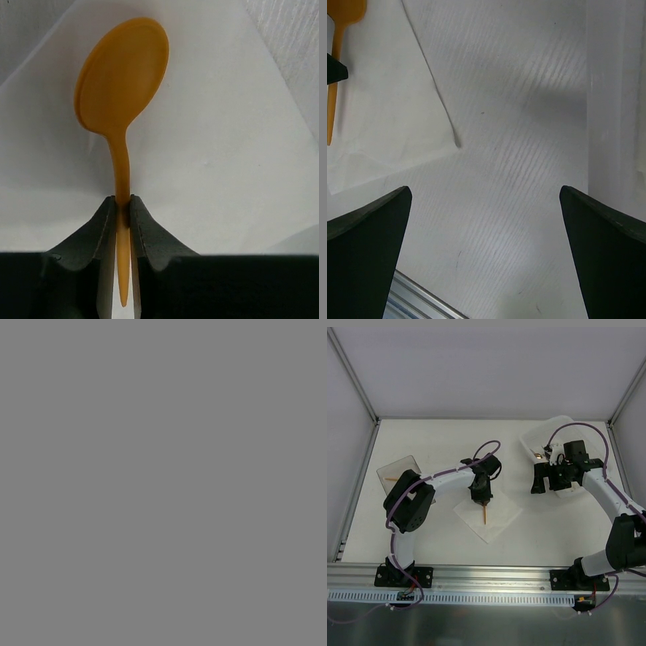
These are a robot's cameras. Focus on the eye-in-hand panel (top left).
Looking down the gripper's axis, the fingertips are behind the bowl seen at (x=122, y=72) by 14 mm.
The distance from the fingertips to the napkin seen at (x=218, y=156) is 55 mm.
